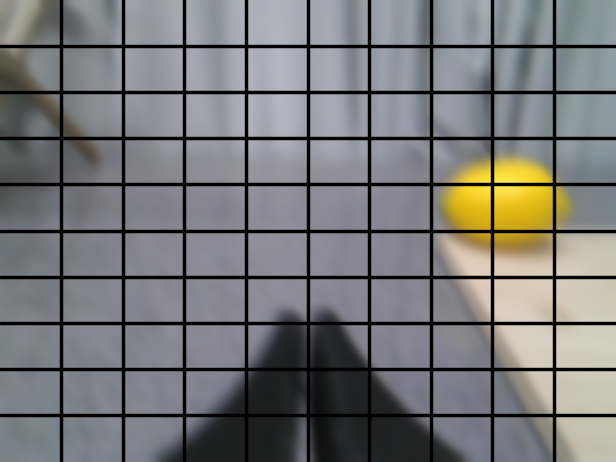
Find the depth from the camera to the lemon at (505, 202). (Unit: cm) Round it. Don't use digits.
thirty-four centimetres

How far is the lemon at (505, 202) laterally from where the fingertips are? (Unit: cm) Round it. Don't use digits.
right: fifteen centimetres

